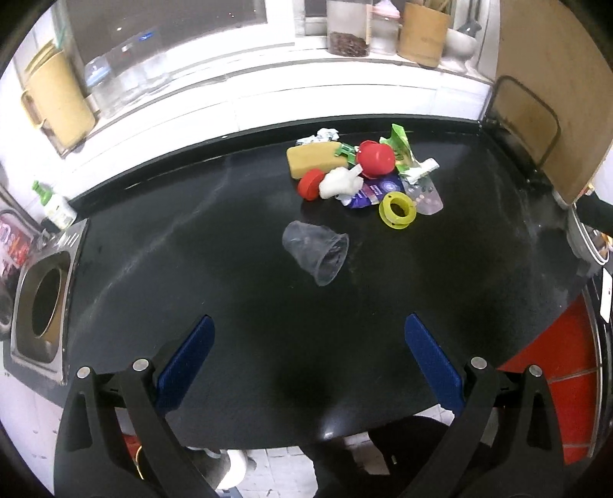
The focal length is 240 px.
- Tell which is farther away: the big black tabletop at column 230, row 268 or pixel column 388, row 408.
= big black tabletop at column 230, row 268
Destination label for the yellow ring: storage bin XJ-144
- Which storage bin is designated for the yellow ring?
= The yellow ring is designated for storage bin XJ-144.
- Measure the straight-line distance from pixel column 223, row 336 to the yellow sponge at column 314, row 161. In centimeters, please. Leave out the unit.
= 30.4
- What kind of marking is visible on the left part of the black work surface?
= A pale, streaky smear
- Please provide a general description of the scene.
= A black countertop holds a cluster of small, colorful items near its back edge, with a transparent cup lying on its side in front of them. A metal sink is on the left, and various containers stand on the windowsill behind the counter. Two gripper fingers with blue pads extend into view from the bottom.
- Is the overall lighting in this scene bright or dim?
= Bright
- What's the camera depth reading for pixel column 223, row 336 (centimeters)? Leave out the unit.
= 27.4
